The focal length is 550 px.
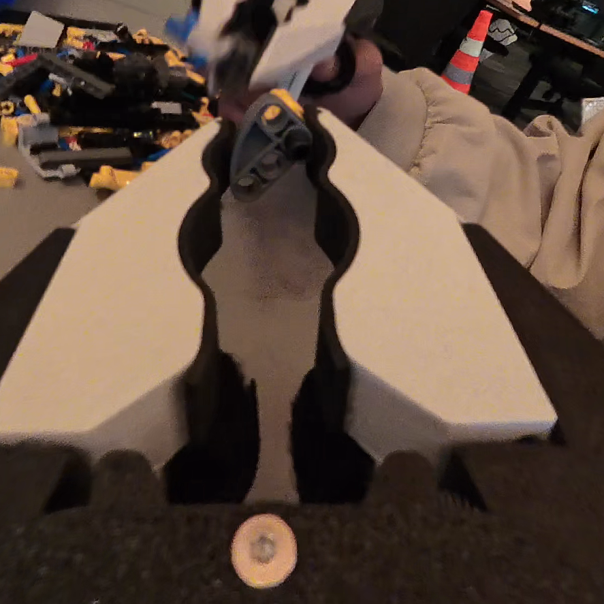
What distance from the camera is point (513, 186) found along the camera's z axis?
0.393 m

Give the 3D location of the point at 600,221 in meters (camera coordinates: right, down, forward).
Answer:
(0.212, -0.064, 0.398)

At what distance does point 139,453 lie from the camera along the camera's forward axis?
0.072 metres

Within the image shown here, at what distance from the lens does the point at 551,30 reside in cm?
282.8

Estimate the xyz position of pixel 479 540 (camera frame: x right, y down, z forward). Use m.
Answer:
(0.016, 0.020, 0.058)

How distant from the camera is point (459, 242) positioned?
0.093 meters

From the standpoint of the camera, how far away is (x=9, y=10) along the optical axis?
40.9 cm

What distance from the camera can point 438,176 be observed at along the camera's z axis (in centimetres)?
37.4

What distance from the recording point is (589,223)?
394 mm

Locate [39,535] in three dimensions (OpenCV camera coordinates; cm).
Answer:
(-2.4, 2.0, 5.6)

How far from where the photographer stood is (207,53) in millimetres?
184

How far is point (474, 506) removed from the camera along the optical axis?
0.069m
